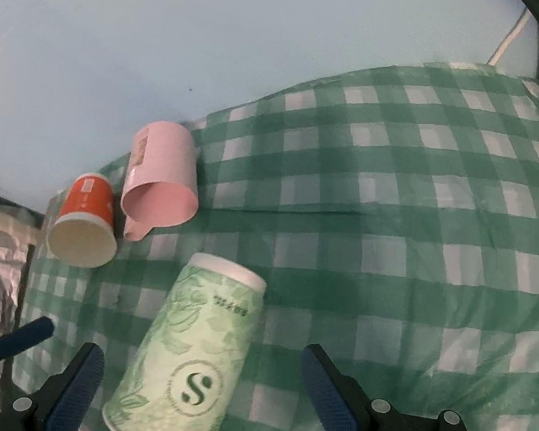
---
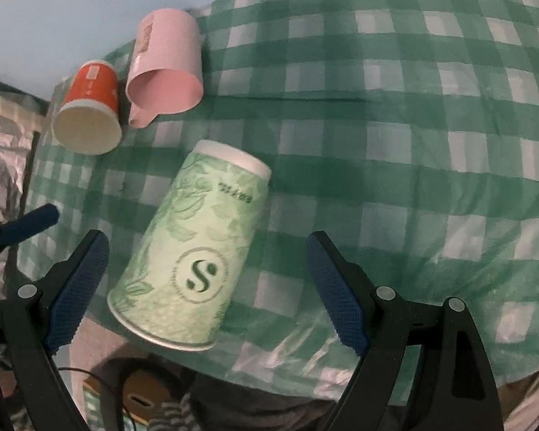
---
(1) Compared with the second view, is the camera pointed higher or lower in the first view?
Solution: higher
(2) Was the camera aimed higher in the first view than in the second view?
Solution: yes
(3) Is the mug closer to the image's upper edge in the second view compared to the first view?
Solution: yes
